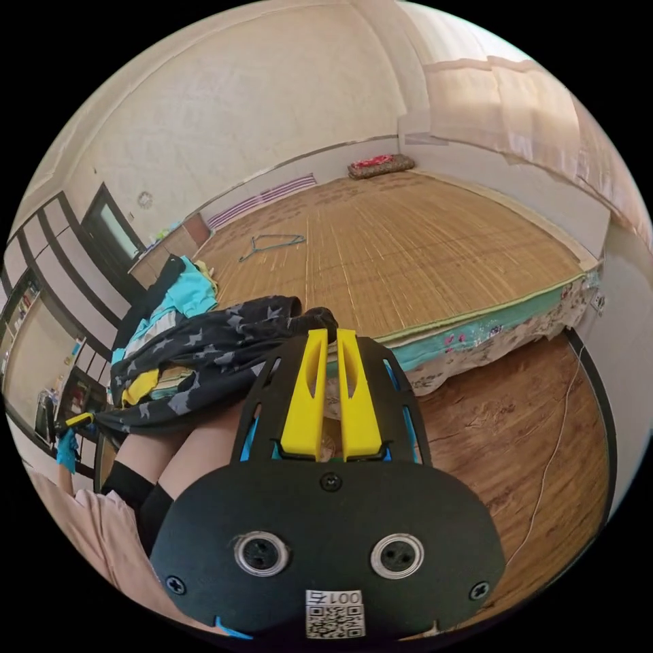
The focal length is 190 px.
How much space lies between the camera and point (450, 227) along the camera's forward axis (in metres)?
0.48

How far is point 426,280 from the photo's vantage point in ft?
1.23

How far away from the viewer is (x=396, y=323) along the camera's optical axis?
1.079ft

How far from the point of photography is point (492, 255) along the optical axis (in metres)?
0.36

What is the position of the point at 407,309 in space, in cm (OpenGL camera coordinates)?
(14.7, 4.1, -34.1)

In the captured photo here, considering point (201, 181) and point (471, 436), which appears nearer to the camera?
point (471, 436)

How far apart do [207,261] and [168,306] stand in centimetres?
58.7

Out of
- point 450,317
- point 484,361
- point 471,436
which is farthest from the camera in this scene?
point 471,436

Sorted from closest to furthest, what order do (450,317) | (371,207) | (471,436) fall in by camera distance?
(450,317) → (471,436) → (371,207)

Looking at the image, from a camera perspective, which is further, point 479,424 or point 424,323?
point 479,424

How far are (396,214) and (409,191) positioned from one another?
0.36m

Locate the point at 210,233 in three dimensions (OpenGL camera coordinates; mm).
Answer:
(-1271, 1046, -1664)

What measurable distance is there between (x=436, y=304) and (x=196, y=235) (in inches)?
81.81

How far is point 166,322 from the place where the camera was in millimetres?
532

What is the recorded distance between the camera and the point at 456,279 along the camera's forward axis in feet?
1.14

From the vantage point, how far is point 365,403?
7.3 cm

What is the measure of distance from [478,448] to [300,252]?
95.7 centimetres

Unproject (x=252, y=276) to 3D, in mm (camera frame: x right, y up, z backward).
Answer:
(-267, 190, -616)

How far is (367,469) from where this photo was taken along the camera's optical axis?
0.155ft

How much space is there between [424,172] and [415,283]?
4.521 feet

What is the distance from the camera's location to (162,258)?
1.43 metres

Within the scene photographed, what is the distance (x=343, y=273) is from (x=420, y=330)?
24.8cm
